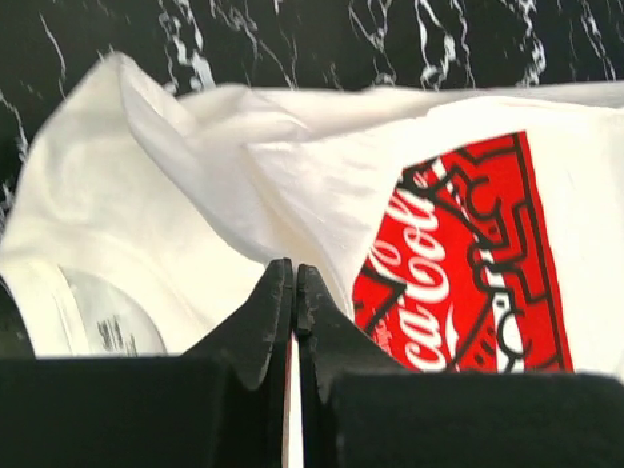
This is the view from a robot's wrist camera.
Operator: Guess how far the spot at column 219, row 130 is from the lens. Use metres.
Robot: The spot at column 219, row 130 sits about 0.336 m away.
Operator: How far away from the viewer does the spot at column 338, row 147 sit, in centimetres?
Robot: Around 36.1 cm.
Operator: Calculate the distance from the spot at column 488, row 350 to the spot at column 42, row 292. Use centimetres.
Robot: 34.1 cm or so.
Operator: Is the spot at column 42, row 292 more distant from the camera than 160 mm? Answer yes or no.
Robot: yes
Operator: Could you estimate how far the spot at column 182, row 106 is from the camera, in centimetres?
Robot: That's 33.6 cm.
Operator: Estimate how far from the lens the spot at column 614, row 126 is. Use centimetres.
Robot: Maybe 52.0 cm.
